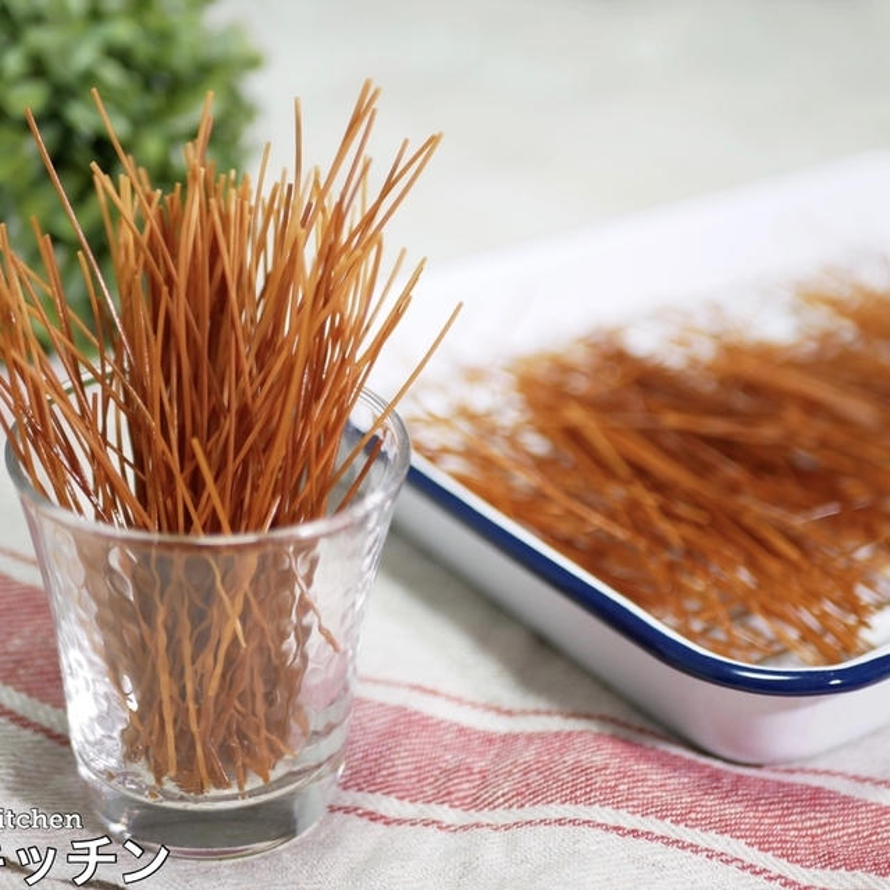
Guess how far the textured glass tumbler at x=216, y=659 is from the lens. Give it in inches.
~15.4 in
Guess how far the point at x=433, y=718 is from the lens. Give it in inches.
~18.6 in
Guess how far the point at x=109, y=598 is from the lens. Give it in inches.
~15.3 in
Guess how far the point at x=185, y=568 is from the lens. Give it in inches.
~14.8 in
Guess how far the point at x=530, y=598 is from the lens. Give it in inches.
~19.2 in
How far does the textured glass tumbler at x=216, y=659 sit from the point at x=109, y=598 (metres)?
~0.023 m
